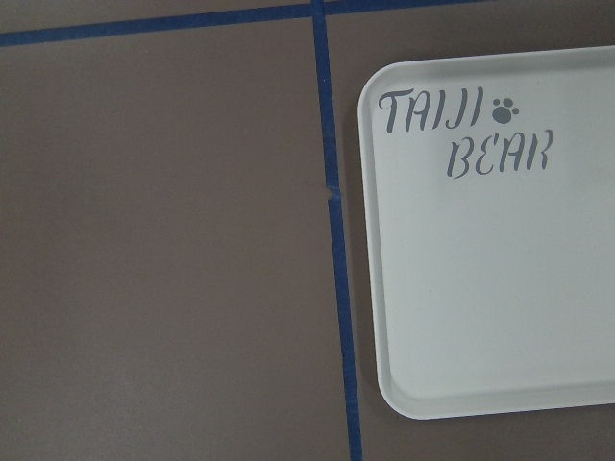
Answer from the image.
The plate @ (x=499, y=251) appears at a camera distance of 340 millimetres.
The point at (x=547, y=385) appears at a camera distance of 347 millimetres.
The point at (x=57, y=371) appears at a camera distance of 350 millimetres.
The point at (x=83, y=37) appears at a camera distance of 331 millimetres.
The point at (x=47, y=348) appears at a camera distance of 348 millimetres.
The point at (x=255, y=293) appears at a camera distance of 345 millimetres.
